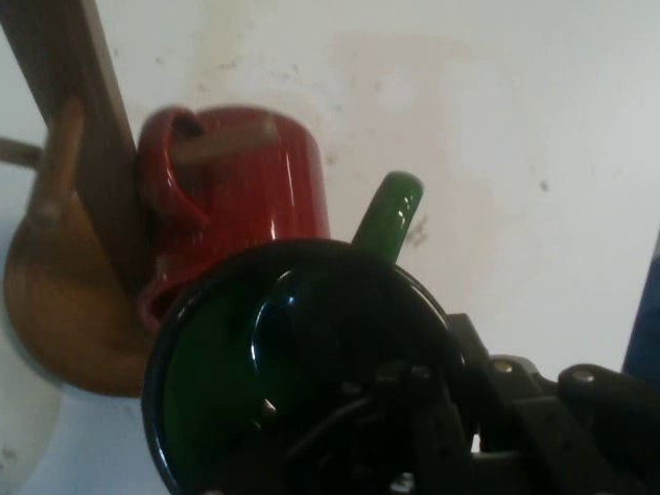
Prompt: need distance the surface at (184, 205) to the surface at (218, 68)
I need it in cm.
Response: 21.7

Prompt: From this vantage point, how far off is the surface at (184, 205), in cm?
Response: 24.2

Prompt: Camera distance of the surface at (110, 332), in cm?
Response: 35.2

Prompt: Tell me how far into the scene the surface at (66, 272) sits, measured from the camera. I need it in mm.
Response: 357

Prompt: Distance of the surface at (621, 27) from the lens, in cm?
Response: 49.4

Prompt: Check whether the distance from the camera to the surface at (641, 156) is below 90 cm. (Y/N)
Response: Y

